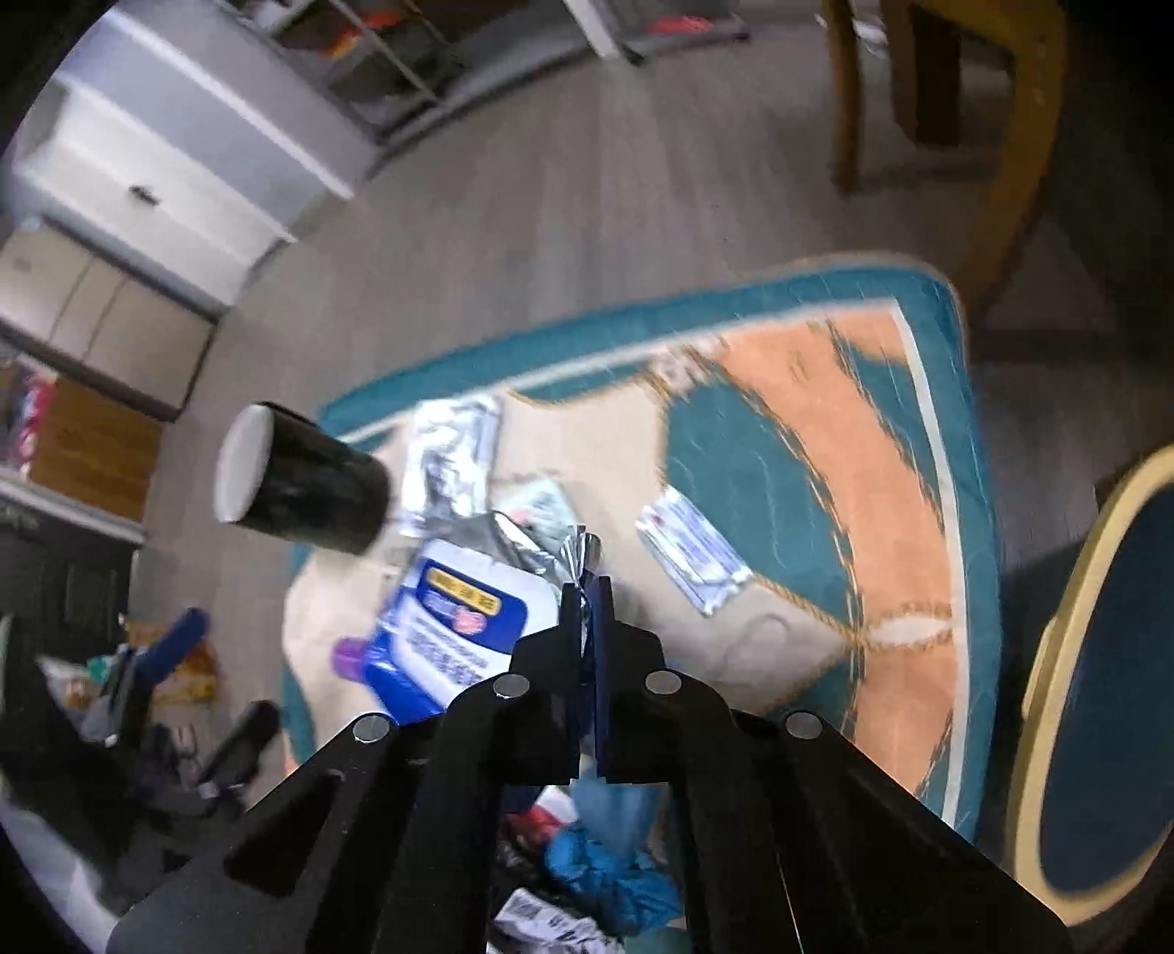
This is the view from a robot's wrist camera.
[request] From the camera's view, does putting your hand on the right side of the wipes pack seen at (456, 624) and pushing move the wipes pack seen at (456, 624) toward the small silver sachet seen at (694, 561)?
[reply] no
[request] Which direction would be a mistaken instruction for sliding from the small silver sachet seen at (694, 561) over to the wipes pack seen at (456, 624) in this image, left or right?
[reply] right
